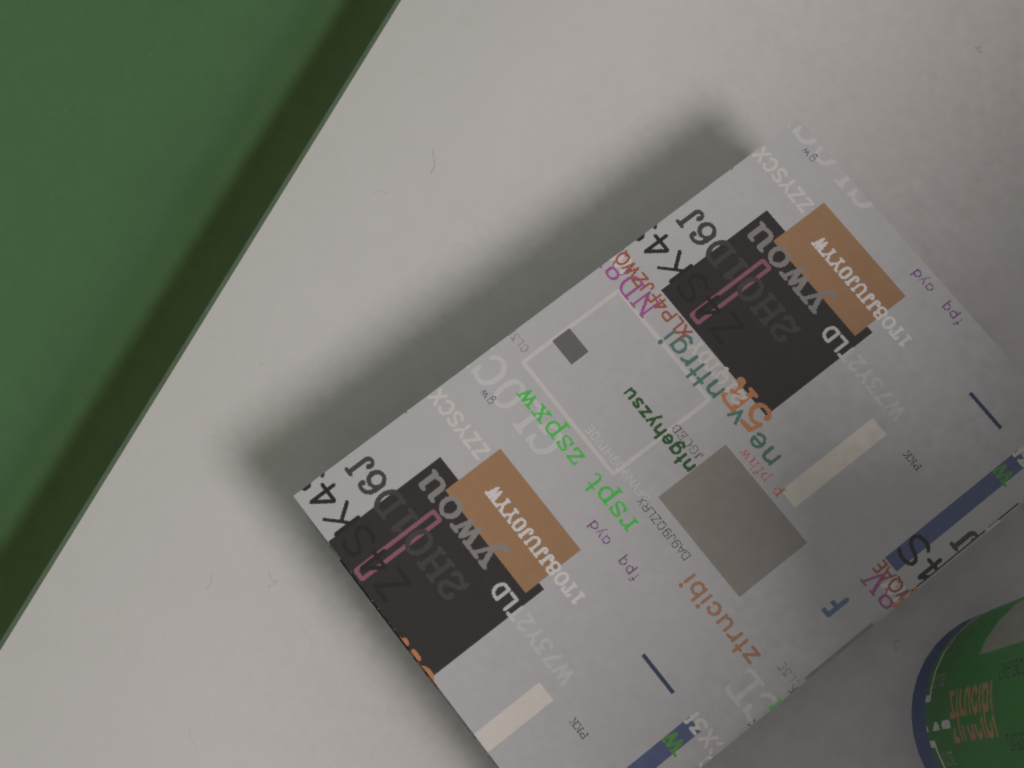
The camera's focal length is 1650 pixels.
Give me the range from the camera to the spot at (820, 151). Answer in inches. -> 17.9 inches
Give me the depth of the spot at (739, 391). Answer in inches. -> 17.2 inches
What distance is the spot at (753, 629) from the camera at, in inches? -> 16.6 inches
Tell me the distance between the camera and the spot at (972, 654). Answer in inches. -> 15.9 inches
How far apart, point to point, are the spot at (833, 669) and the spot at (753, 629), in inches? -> 1.7 inches
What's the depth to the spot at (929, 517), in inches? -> 16.9 inches
